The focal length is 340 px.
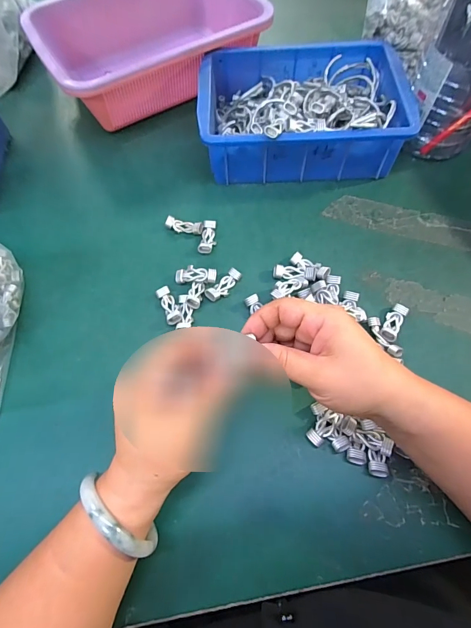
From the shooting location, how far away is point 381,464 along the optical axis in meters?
0.281

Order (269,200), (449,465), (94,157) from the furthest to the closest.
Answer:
(94,157)
(269,200)
(449,465)

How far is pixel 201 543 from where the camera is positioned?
0.269 m

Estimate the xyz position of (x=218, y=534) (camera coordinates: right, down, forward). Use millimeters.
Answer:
(-14, 176, 272)

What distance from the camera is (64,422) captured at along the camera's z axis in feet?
1.046

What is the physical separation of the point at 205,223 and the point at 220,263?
0.182 ft

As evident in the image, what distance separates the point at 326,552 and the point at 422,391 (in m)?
0.149

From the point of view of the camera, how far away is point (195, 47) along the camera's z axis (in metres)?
0.425

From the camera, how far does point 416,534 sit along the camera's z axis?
0.884ft

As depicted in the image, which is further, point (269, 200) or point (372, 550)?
point (269, 200)

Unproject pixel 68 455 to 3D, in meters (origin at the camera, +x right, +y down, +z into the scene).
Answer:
(-0.151, 0.128, 0.308)

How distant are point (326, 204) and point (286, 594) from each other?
0.387m

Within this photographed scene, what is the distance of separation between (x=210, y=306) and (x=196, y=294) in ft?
0.064

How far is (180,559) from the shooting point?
0.870 ft

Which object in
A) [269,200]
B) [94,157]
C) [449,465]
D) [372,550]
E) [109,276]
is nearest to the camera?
[449,465]

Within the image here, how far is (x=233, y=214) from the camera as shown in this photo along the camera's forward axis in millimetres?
416

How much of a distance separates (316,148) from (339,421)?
0.976 ft

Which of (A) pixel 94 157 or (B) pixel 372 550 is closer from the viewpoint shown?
(B) pixel 372 550

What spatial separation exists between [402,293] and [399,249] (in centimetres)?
5.8

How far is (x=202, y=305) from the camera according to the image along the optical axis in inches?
14.19

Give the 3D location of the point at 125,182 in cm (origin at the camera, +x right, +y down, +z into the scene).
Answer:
(-14.5, -17.4, 45.0)

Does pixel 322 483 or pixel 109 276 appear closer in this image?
pixel 322 483

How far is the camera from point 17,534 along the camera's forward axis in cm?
27.9
